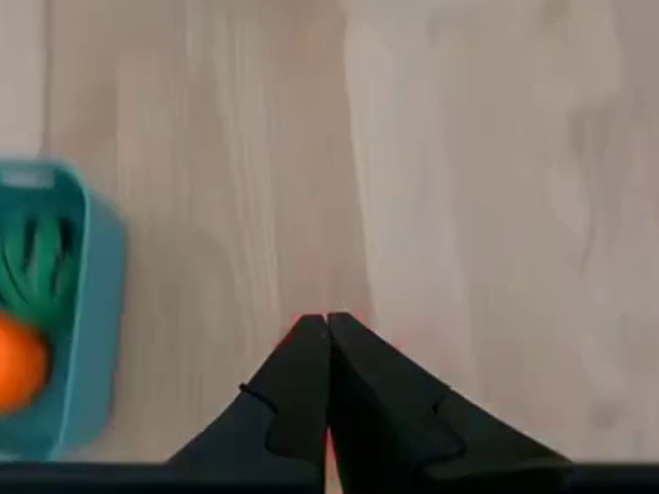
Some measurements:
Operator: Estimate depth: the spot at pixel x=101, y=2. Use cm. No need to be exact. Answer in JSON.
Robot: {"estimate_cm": 36}
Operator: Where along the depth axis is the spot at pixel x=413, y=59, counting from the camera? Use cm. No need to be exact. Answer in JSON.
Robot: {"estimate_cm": 33}
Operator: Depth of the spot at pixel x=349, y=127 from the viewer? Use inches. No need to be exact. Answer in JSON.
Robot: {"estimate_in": 13}
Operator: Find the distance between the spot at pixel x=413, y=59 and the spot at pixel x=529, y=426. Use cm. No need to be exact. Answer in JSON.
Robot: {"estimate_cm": 20}
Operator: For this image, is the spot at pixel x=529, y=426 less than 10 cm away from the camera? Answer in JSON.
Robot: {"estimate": false}
